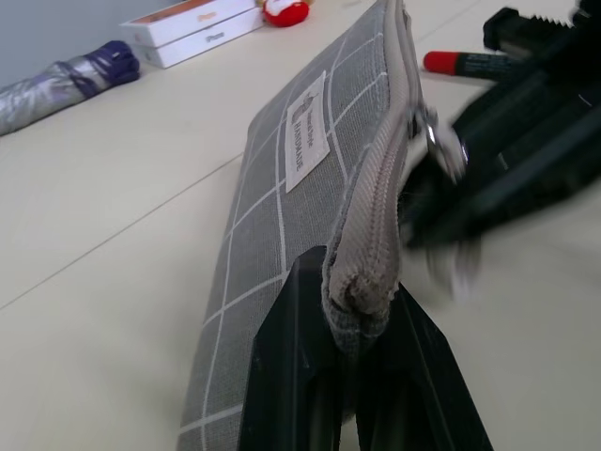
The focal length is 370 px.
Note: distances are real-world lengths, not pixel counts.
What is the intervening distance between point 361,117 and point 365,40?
0.048 m

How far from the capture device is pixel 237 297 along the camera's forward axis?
0.132 meters

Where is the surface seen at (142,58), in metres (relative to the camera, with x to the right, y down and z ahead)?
(-0.240, -0.256, 0.558)

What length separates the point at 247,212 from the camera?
161 millimetres

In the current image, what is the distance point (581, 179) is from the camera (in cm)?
9.7

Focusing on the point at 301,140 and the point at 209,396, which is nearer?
the point at 209,396

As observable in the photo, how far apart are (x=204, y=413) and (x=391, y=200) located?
9.0 centimetres

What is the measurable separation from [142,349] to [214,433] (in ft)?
0.266

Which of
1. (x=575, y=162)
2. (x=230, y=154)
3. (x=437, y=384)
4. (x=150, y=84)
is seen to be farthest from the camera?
(x=150, y=84)

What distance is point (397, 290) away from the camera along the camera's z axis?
69 mm

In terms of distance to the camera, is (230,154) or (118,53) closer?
(230,154)

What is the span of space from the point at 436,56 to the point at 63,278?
332 millimetres

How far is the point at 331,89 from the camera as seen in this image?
5.73 inches

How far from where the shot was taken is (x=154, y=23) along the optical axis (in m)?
0.497

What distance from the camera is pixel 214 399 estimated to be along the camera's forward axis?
112 millimetres

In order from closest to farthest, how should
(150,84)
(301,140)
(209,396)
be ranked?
(209,396)
(301,140)
(150,84)

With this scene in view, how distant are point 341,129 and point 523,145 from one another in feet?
0.179

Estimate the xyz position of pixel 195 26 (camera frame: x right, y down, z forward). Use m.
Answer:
(-0.149, -0.287, 0.526)

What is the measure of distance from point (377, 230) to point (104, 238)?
0.765ft

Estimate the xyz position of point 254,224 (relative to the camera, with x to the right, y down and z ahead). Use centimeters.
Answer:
(-1.8, -0.1, 14.9)

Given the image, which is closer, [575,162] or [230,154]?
[575,162]

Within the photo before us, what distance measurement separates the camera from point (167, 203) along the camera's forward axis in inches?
10.39

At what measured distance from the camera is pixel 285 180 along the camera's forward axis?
14.4 cm
